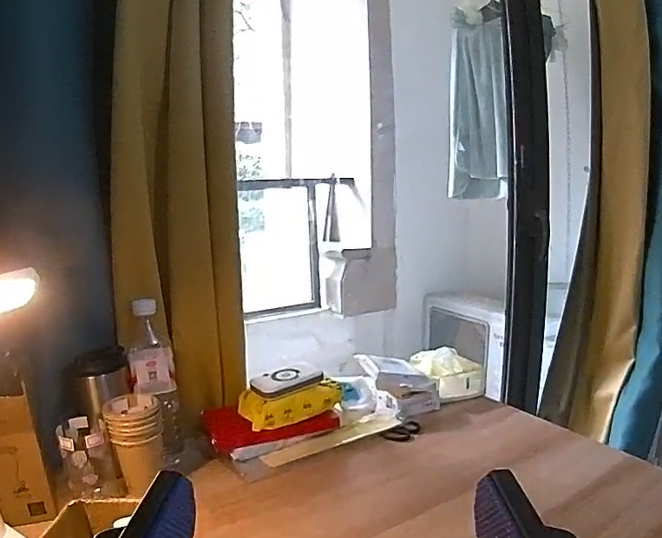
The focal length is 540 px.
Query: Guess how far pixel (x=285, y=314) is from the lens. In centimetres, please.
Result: About 253.5 centimetres
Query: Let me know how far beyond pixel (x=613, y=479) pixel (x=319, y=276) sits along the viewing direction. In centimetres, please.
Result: About 214.3 centimetres
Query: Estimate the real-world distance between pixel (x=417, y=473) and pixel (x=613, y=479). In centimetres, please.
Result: About 25.3 centimetres
